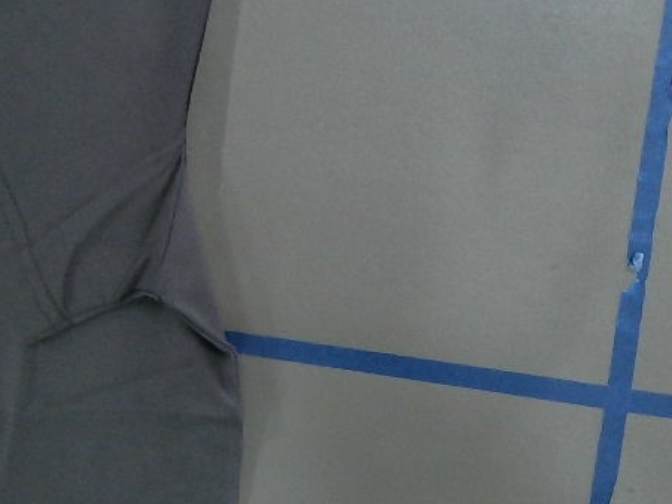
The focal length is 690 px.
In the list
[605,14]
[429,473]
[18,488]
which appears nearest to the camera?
[605,14]

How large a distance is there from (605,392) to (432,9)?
7.04 inches

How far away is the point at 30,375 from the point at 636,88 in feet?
0.962

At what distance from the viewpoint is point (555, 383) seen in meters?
0.290

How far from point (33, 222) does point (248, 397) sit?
124mm

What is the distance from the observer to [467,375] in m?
0.296

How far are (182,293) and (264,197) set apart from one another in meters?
0.056

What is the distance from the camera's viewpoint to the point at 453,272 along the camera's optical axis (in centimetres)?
29.4

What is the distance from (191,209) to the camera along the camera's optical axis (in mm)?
309

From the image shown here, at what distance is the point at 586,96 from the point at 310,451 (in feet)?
0.635

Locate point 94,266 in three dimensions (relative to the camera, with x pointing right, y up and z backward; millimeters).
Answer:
(-107, -6, -316)

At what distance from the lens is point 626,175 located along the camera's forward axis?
280 mm

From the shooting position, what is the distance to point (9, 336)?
0.324m

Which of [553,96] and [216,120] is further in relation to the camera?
[216,120]

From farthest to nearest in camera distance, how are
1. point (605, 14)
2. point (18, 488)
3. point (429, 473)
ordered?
point (18, 488)
point (429, 473)
point (605, 14)

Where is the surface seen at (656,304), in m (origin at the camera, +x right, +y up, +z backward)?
(0.134, -0.022, -0.282)

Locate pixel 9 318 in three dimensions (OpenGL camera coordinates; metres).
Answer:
(-0.146, -0.029, -0.323)

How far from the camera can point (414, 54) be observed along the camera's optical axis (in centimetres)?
29.0

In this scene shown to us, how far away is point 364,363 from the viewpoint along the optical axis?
0.992 feet

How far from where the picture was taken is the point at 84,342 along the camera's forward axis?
12.56 inches

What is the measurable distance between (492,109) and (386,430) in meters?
0.146

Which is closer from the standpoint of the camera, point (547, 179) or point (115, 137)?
point (547, 179)

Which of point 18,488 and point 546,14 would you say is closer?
point 546,14
